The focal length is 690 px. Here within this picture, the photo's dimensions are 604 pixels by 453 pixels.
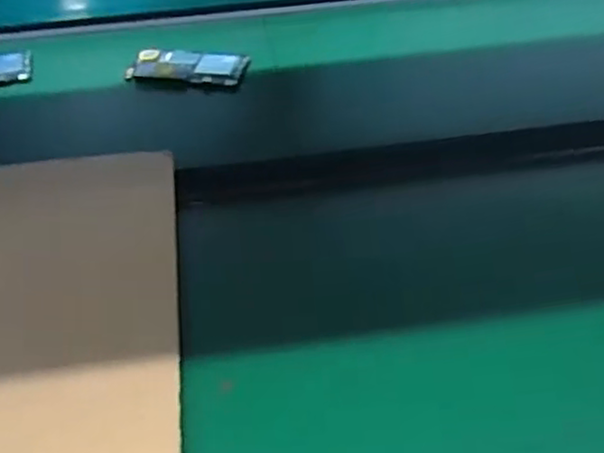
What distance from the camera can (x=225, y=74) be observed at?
0.70m

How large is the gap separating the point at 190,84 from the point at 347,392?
0.39 metres

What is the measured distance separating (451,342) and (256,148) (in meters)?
0.68

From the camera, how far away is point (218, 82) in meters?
0.70

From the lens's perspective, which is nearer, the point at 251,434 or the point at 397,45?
the point at 251,434

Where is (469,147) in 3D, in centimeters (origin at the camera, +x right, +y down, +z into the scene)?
(15.1, -7.2, 63.2)

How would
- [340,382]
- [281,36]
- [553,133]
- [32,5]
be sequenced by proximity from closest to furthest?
[340,382] → [553,133] → [281,36] → [32,5]

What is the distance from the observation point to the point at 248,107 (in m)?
1.08

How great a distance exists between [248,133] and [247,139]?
12mm

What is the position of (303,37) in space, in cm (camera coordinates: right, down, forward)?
(0.2, -22.5, 82.1)

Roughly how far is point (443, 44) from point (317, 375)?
0.51 m

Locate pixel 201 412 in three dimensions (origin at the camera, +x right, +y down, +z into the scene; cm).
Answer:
(-6.0, 11.1, 40.7)

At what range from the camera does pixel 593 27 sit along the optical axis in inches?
31.44

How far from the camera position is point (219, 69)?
2.326 ft

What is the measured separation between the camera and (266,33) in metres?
0.81

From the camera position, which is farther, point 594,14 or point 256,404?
point 594,14

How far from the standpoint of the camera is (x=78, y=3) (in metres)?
1.06

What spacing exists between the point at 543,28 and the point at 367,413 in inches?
21.60

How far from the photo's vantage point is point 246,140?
43.69 inches

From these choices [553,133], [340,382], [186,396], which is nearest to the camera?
[186,396]

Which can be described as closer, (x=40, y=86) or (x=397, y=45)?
(x=40, y=86)

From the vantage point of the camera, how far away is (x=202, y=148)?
3.794ft

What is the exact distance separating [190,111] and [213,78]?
0.46m
